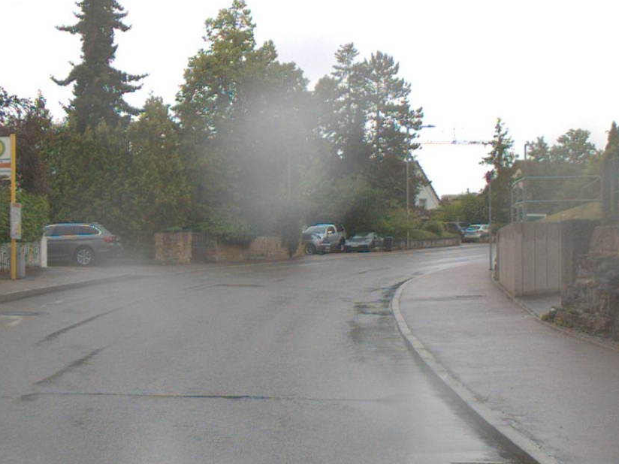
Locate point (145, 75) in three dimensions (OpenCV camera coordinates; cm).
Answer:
(-752, -687, 5528)

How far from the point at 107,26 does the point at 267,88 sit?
306 inches

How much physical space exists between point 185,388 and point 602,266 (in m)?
7.35

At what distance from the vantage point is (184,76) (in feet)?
185

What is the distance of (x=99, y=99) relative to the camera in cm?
5244

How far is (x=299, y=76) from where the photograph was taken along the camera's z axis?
5382cm

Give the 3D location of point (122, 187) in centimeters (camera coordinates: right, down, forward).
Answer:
(-733, -169, 4727)

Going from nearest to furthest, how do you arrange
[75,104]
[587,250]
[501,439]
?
[501,439] → [587,250] → [75,104]

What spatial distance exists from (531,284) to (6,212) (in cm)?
1405

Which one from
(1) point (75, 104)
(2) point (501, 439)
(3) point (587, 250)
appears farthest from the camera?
(1) point (75, 104)

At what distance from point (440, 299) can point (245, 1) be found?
34202 mm

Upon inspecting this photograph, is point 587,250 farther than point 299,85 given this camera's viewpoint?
No

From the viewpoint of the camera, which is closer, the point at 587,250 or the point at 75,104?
the point at 587,250

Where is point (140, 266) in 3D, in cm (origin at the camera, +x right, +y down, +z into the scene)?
(-571, 112, 4072)

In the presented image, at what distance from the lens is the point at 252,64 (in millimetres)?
54451

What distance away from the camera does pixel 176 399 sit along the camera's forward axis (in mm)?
11048

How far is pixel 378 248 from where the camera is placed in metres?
78.9

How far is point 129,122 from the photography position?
54.7 meters

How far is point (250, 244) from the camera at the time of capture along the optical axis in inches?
2160

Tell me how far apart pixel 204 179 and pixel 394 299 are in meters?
26.0

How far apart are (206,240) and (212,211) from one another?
145cm

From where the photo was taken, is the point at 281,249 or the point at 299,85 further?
the point at 281,249

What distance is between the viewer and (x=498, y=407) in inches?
408
